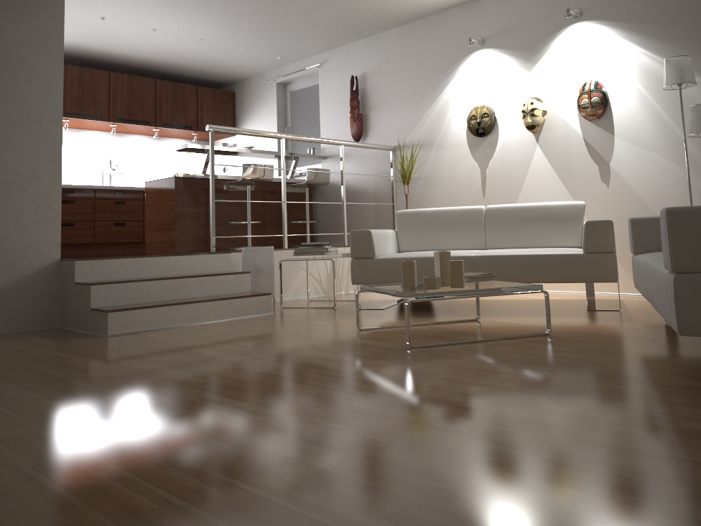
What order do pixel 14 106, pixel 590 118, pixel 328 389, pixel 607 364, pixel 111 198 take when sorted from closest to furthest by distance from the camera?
pixel 328 389, pixel 607 364, pixel 14 106, pixel 590 118, pixel 111 198

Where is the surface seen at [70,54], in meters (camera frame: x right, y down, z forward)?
(-3.32, -2.44, 7.14)

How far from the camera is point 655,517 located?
1.22 metres

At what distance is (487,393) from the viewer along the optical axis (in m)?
2.14

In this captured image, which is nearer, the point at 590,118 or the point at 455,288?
the point at 455,288

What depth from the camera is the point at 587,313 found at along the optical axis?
4.03 metres

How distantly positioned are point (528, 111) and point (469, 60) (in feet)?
3.06

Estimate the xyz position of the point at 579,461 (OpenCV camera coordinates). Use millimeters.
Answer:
(515, 438, 1502)

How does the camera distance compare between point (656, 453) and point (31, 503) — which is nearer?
point (31, 503)

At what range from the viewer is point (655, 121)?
481 cm

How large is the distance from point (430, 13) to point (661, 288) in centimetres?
476

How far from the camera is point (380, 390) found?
223cm

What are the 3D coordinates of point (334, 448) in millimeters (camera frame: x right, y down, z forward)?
(-41, 453, 1654)

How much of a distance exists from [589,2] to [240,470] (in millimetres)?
4990

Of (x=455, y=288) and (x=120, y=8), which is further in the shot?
(x=120, y=8)

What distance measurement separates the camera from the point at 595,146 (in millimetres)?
5164

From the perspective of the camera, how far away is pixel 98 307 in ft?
12.9

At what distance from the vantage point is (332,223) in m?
7.47

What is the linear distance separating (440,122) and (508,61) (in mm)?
928

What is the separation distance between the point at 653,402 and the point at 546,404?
31 cm

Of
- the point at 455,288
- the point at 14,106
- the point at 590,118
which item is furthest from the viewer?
the point at 590,118

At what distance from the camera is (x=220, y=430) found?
1.84m

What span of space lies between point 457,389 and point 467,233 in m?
2.81
